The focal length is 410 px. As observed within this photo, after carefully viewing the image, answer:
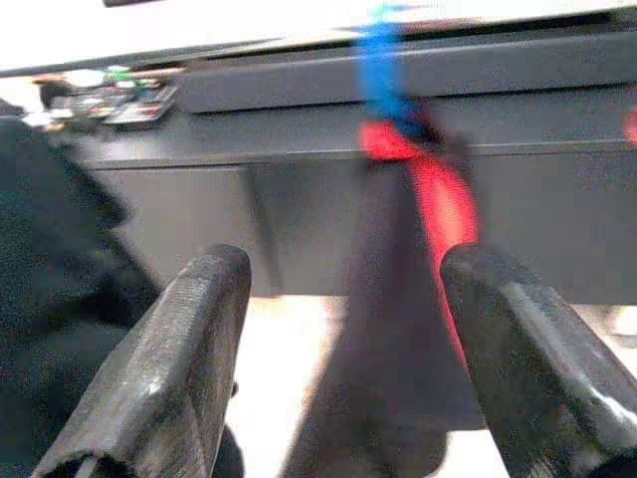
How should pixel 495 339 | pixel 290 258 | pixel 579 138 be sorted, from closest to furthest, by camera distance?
pixel 495 339 → pixel 579 138 → pixel 290 258

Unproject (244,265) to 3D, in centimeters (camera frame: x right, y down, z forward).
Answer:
(-1.8, 0.6, 9.6)

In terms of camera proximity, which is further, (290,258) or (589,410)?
(290,258)

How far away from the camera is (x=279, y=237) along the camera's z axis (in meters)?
0.75

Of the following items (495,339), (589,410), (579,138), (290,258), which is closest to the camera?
(589,410)

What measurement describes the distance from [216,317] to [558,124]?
2.019 ft

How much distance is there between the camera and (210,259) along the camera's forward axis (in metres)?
0.09

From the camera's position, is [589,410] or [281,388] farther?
[281,388]

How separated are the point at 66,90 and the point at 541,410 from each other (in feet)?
3.50

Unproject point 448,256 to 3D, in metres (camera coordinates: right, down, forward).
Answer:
(0.030, 0.004, 0.098)

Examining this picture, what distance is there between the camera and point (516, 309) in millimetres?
68

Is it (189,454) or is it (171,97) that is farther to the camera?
(171,97)

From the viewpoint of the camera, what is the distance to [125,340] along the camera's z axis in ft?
0.21

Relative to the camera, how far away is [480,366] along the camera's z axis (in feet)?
0.27

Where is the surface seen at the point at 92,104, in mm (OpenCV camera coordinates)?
(-496, -289, 875)

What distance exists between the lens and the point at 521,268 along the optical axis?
0.08m

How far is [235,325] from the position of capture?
0.08 meters

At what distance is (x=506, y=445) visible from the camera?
7.1 centimetres

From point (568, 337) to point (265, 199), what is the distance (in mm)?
650

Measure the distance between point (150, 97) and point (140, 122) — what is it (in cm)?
11.0

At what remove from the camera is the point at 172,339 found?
0.200 ft
